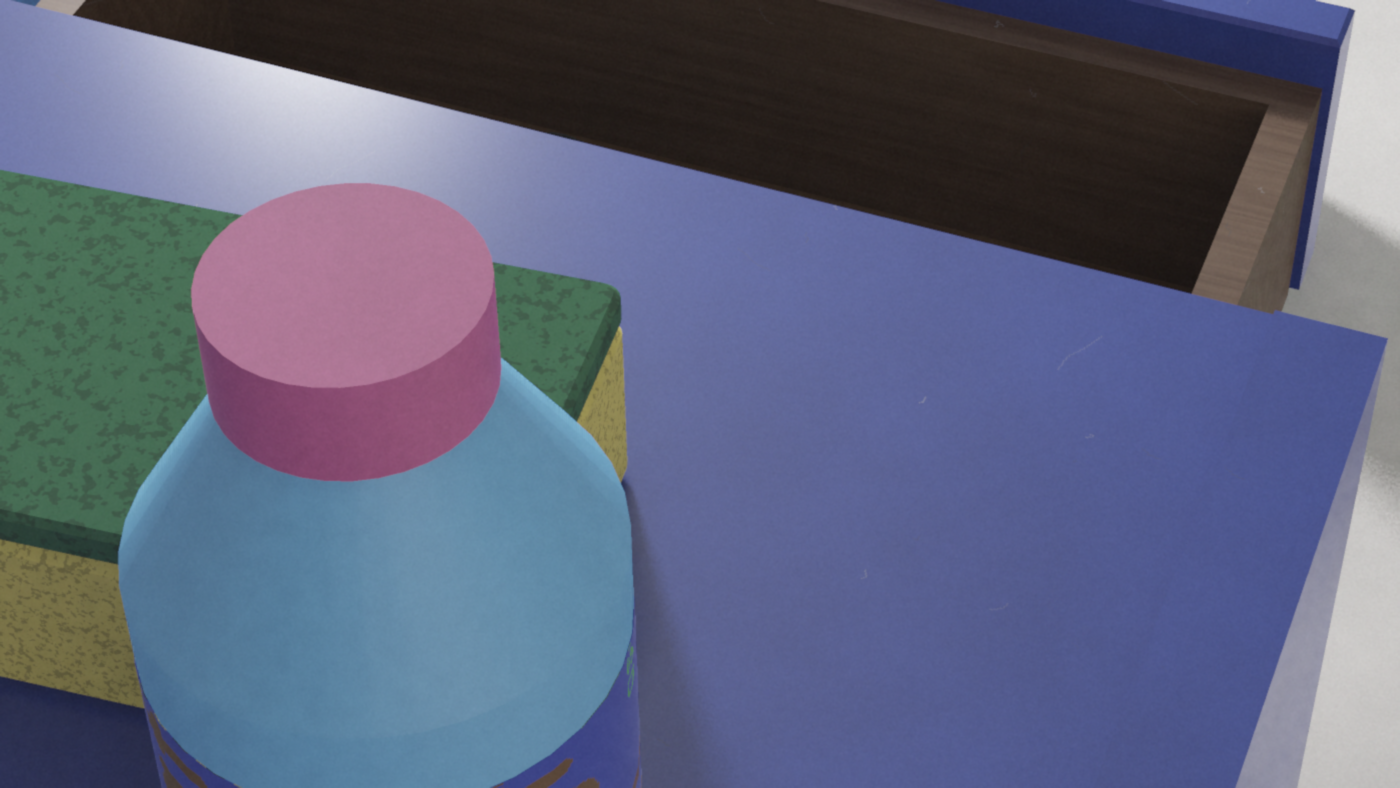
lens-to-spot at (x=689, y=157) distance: 62.9 cm.
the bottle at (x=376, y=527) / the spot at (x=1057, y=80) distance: 29.8 cm.
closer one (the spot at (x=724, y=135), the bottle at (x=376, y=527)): The bottle at (x=376, y=527).
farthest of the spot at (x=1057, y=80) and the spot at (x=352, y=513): The spot at (x=1057, y=80).
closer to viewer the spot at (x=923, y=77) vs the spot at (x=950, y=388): The spot at (x=950, y=388).
